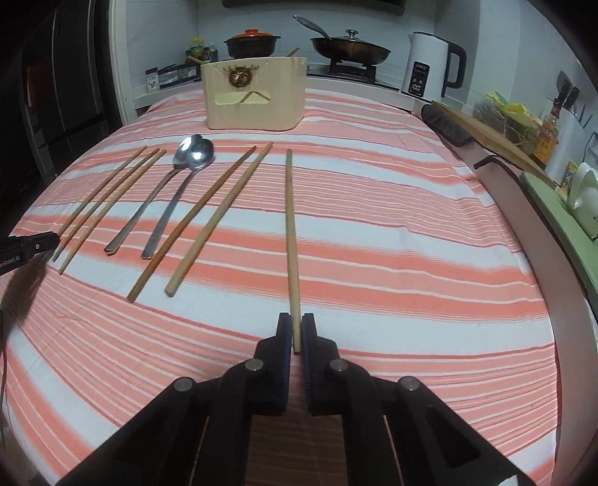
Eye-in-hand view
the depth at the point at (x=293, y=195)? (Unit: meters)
Approx. 0.207 meters.

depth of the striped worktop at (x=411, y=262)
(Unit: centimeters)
Approx. 16.0 centimeters.

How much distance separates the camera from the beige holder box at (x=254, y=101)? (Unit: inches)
Approx. 11.5 inches.

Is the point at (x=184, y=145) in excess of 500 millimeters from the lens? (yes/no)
No.

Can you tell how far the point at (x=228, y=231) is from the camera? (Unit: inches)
Approx. 6.9 inches.

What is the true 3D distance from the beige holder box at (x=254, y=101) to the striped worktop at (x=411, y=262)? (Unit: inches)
Approx. 12.5 inches.

